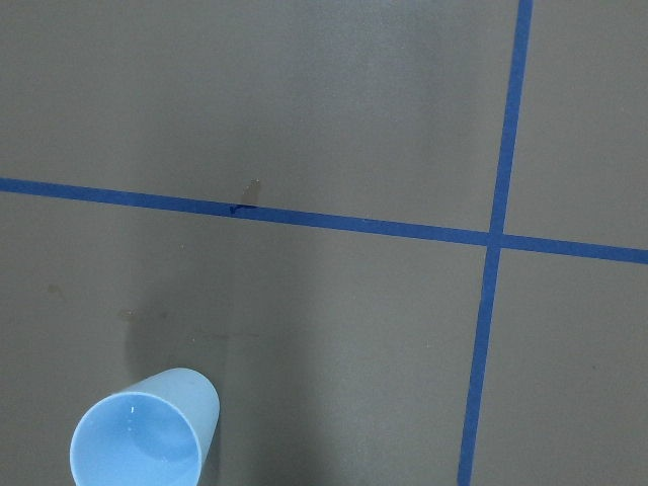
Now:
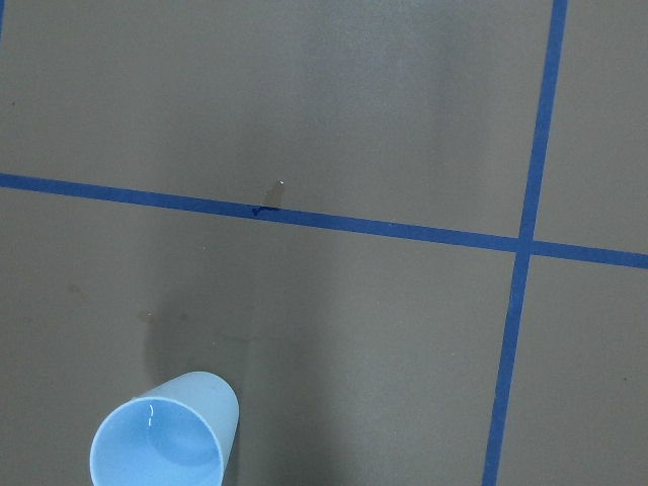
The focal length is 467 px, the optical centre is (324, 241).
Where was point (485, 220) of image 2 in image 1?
[457, 215]
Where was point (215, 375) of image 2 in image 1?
[195, 371]
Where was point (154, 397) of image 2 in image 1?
[134, 392]
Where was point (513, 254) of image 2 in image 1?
[484, 248]
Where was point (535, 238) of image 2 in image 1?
[505, 232]
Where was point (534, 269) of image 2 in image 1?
[504, 262]
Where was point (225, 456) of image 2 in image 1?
[204, 450]
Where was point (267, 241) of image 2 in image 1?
[245, 238]
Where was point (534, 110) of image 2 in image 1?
[502, 108]
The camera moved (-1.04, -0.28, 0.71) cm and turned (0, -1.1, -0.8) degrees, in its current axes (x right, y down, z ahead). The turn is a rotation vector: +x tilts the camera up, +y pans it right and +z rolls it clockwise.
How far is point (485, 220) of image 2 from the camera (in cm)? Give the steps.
In image 1: (457, 215)
Lens distortion: small
Without the rotation = (457, 215) rotated by (0, 1.1, 0.8) degrees = (467, 217)
Disparity in x = 467 − 485 = -18 px
Pixels from centre = 467 − 324 = 143 px
Depth = (focal length × move right − pixels from centre × move ahead) / disparity = (467 × (-1.04) − 143 × 0.71) / (-18) = (-485.68 − 101.53) / (-18) = -587.21 / (-18) = 32.6 cm
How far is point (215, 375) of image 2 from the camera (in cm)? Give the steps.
In image 1: (195, 371)
Lens distortion: small
Without the rotation = (195, 371) rotated by (0, 1.1, 0.8) degrees = (203, 369)
Disparity in x = 203 − 215 = -12 px
Pixels from centre = 203 − 324 = -121 px
Depth = (focal length × move right − pixels from centre × move ahead) / disparity = (467 × (-1.04) − (-121) × 0.71) / (-12) = (-485.68 − (-85.91)) / (-12) = -399.77 / (-12) = 33.3 cm
